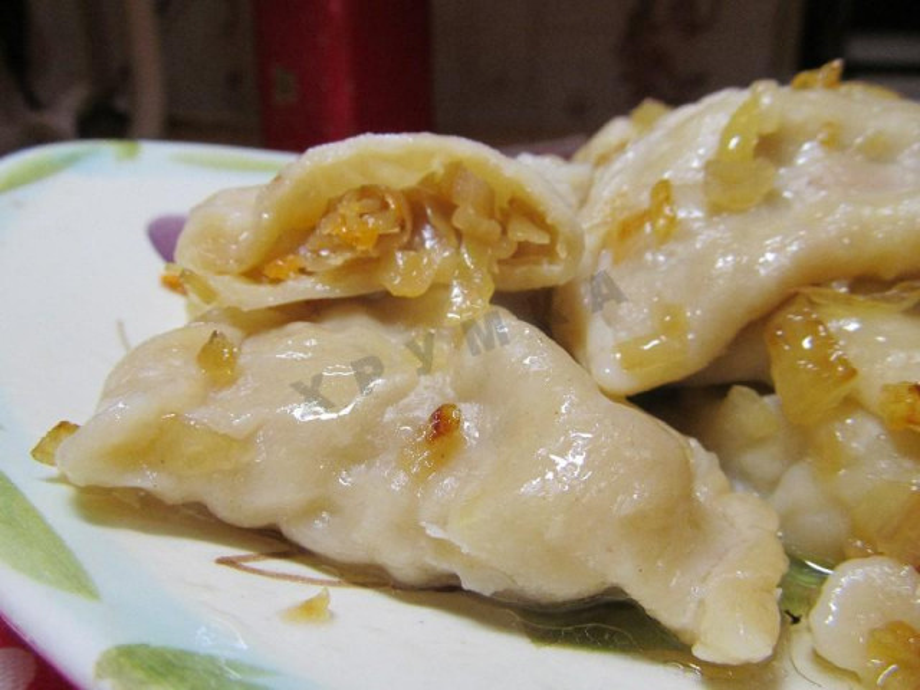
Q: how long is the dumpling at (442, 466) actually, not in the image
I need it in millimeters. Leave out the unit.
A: 86
